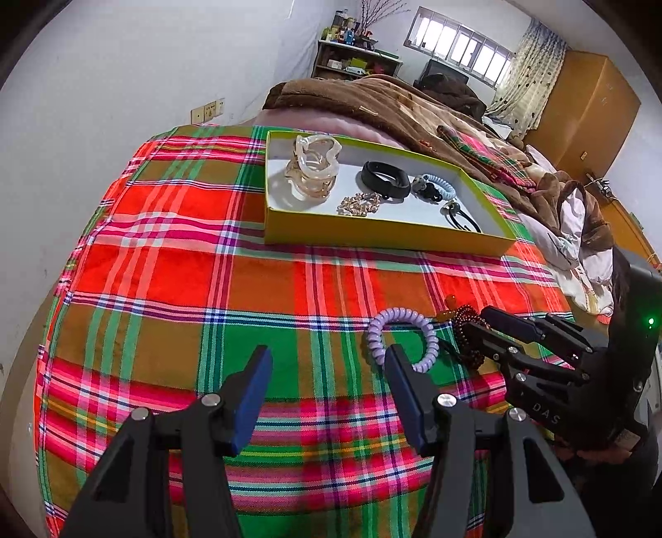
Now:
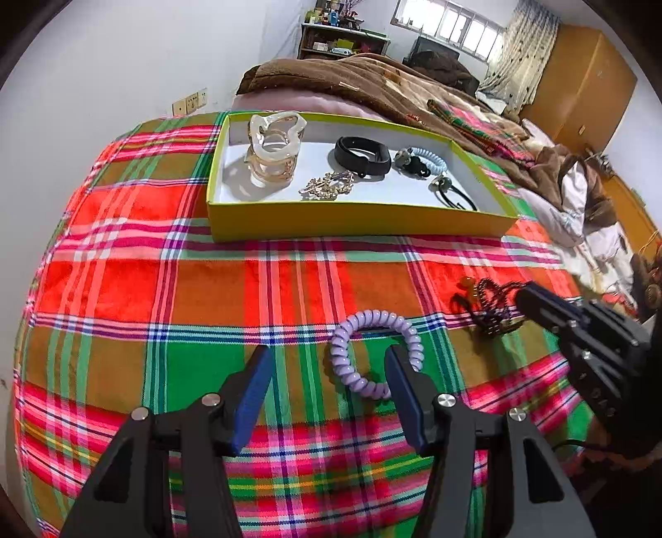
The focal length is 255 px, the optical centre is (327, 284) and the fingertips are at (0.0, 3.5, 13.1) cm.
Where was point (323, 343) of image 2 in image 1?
[360, 332]
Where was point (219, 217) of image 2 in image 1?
[274, 222]
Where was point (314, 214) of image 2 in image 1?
[349, 227]
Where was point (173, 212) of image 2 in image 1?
[222, 213]
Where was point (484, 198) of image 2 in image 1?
[487, 221]
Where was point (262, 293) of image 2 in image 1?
[309, 289]
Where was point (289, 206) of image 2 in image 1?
[329, 218]
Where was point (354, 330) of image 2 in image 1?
[385, 322]
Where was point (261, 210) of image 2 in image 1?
[308, 220]
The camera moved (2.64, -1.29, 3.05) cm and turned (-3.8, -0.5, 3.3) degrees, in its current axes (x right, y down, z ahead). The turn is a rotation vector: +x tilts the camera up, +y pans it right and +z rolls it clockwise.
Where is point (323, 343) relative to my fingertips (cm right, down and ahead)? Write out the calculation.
Same point in image 1: (360, 332)
Lens distortion: small
Corrected for the turn = (360, 332) rotated by (3.8, 0.5, -3.3) degrees = (364, 313)
Shift in x = 364 - 323 = 41 px
Pixels from centre = 364 - 327 = 37 px
Depth = (focal length × move right - pixels from centre × move ahead) / shift = (255 × 2.64 - 37 × 3.05) / 41 = (673.2 - 112.85) / 41 = 560.35 / 41 = 13.7 cm
Right of the camera = (x - centre x) × depth / focal length = (323 - 327) × 13.7 / 255 = -0.2 cm
Down from the camera = (y - centre y) × depth / focal length = (343 - 284) × 13.7 / 255 = 3.2 cm
Offset = (right, down, depth) - fingertips = (-0.2, 3.2, 13.7) - (0.0, 3.5, 13.1) = (-0.2, -0.3, 0.6) cm
Between the fingers? maybe
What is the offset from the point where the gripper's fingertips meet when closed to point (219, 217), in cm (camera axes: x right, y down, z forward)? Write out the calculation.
Same point in image 1: (274, 222)
Lens distortion: too large to triangulate
Depth by eye ≈ 13.5 cm
Right of the camera ≈ -6.2 cm
Down from the camera ≈ -3.9 cm
Offset = (right, down, depth) - fingertips = (-6.2, -3.9, 13.5) - (0.0, 3.5, 13.1) = (-6.2, -7.4, 0.4) cm
Between the fingers? no
